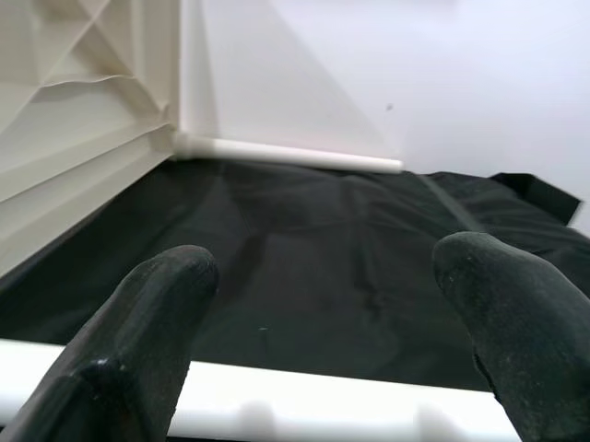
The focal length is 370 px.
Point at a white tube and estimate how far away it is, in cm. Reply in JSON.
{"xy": [189, 146], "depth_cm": 65.3}
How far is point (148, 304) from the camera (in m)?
0.07
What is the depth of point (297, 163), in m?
0.68
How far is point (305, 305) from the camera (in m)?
0.27
